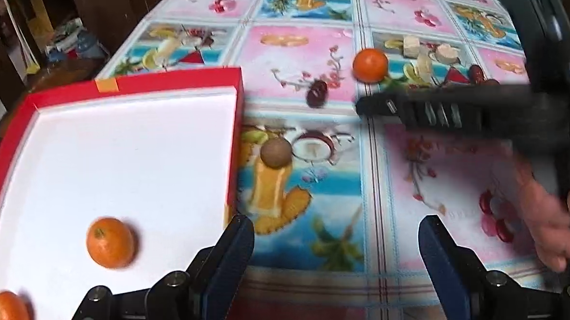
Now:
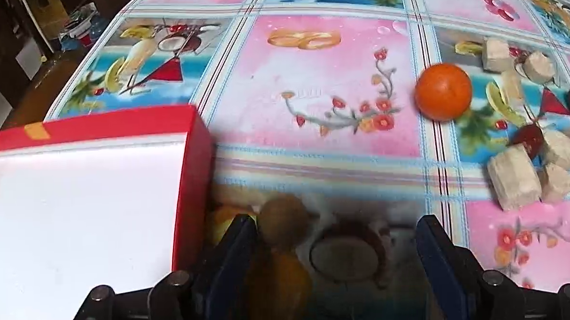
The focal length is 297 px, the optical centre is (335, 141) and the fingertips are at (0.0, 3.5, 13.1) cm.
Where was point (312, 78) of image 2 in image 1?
[290, 62]
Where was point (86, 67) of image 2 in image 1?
[124, 54]
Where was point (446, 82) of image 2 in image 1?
[370, 58]
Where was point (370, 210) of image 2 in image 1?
[325, 126]
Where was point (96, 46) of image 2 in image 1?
[130, 40]
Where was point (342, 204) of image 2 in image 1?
[308, 123]
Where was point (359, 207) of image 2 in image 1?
[319, 124]
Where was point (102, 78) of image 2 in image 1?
[140, 61]
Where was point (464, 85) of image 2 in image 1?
[382, 60]
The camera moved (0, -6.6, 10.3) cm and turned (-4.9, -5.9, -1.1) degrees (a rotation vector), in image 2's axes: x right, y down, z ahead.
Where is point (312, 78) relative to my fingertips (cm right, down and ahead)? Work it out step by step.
In image 1: (290, 62)
Lens distortion: small
Corrected for the turn = (290, 62) rotated by (4.9, 5.9, 1.1) degrees = (322, 34)
Parallax in y = 34 - 78 = -44 px
Pixels from centre = 34 - 141 = -107 px
Depth = (focal length × move down - pixels from centre × move ahead) / parallax = (297 × (-6.6) - (-107) × 10.3) / (-44) = (-1960.2 - (-1102.1)) / (-44) = -858.1 / (-44) = 19.5 cm
Right of the camera = (x - centre x) × depth / focal length = (312 - 335) × 19.5 / 297 = -1.5 cm
Down from the camera = (y - centre y) × depth / focal length = (78 - 141) × 19.5 / 297 = -4.1 cm
Offset = (right, down, depth) - fingertips = (-1.5, -4.1, 19.5) - (0.0, 3.5, 13.1) = (-1.5, -7.6, 6.4) cm
Between the fingers? no
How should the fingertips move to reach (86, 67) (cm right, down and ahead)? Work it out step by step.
In image 1: (124, 54)
Lens distortion: too large to triangulate
Depth by eye ≈ 18.6 cm
Right of the camera ≈ -22.0 cm
Down from the camera ≈ -6.5 cm
Offset = (right, down, depth) - fingertips = (-22.0, -6.5, 18.6) - (0.0, 3.5, 13.1) = (-22.0, -10.0, 5.5) cm
Between the fingers? no
